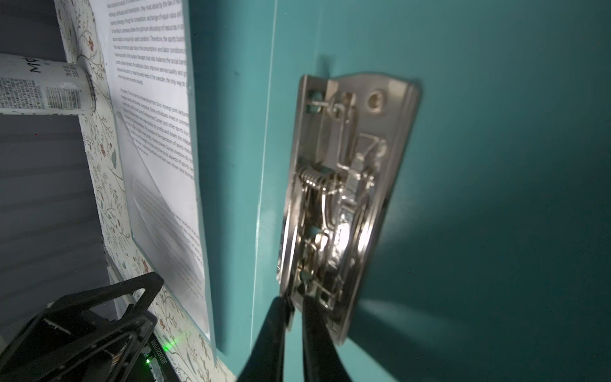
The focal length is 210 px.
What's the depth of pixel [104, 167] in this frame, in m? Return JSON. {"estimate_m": 0.317}
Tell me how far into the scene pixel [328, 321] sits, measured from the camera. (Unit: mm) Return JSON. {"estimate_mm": 87}
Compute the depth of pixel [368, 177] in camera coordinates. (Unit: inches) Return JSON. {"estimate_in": 2.7}
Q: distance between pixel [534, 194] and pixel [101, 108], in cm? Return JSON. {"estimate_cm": 37.2}
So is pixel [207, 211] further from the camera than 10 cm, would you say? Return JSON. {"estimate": true}
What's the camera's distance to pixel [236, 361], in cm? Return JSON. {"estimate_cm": 16.1}
